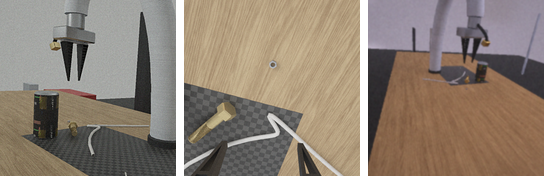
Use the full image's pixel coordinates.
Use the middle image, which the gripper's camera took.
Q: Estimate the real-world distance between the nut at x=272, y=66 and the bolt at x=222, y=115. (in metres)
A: About 0.101 metres apart.
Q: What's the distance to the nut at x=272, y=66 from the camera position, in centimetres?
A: Close to 25.7 centimetres.
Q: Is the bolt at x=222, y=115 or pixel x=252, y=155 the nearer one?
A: Closer: the bolt at x=222, y=115
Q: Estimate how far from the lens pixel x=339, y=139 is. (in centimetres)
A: About 31.0 centimetres.
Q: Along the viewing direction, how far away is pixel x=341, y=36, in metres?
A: Pixel x=341, y=36 sits about 0.237 metres away.
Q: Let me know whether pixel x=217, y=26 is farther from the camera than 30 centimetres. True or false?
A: false
